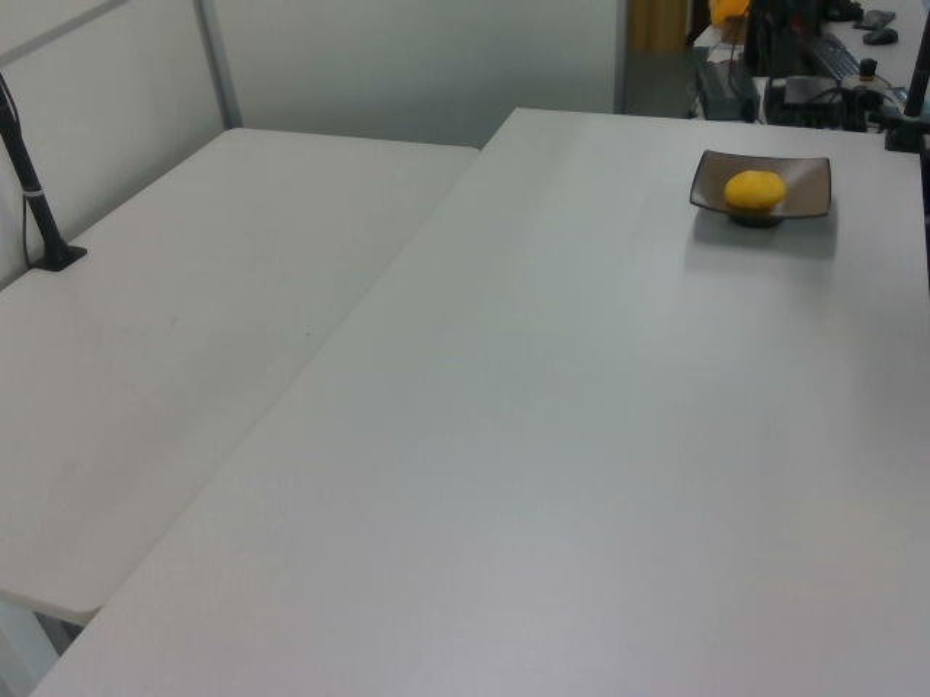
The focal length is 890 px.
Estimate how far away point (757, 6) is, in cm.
114.7
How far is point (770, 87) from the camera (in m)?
1.18
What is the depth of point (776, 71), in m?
1.15
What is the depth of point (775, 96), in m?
1.18
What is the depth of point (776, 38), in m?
1.12
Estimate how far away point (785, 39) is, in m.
1.12
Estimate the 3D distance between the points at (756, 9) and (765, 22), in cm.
4.4
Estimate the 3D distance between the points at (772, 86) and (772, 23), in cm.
7.9
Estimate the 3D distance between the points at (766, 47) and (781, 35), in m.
0.04
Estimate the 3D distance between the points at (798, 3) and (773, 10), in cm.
3.1
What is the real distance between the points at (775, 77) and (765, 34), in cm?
6.6
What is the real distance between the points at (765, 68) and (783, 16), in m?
0.13
